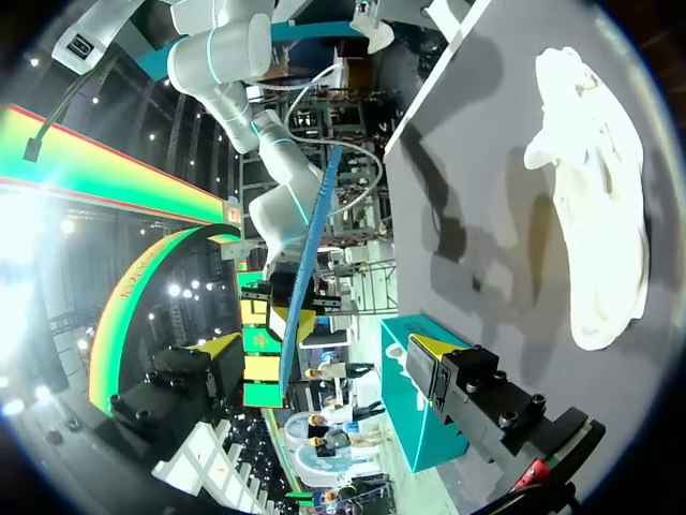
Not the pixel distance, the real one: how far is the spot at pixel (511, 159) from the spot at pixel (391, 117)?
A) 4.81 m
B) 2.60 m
B
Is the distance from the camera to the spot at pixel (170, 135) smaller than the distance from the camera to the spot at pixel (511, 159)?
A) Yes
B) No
B
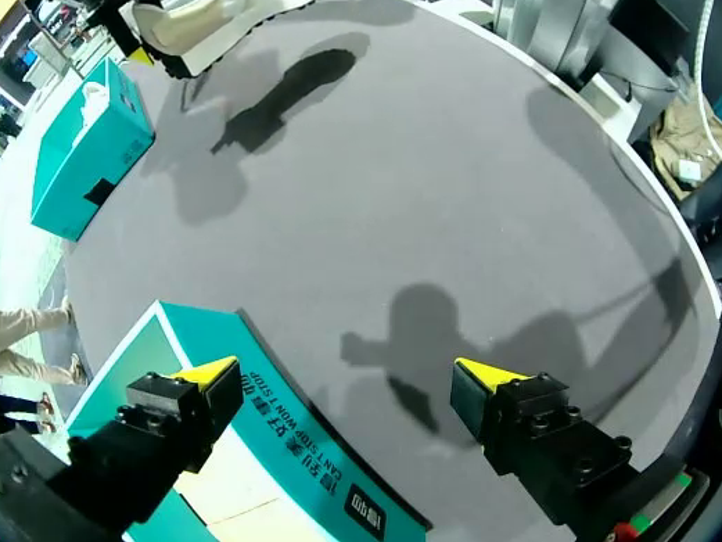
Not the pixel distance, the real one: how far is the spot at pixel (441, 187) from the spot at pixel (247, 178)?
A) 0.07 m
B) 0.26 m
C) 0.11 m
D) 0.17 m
B
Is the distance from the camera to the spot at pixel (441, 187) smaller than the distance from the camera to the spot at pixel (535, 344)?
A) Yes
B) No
B
